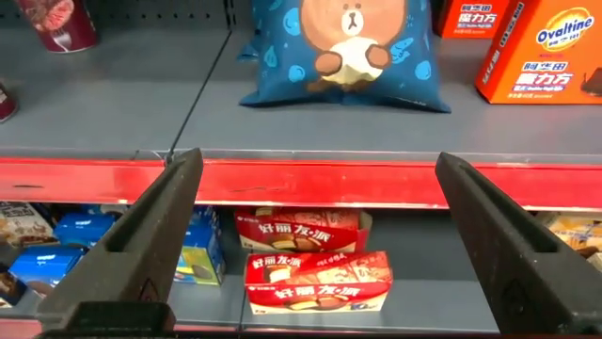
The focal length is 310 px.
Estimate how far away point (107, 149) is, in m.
0.271
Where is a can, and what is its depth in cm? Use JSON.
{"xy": [59, 17], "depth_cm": 38.9}
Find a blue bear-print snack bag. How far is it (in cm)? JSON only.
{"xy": [348, 53], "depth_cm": 25.3}
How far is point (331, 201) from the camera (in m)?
0.265
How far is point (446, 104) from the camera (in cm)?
29.4
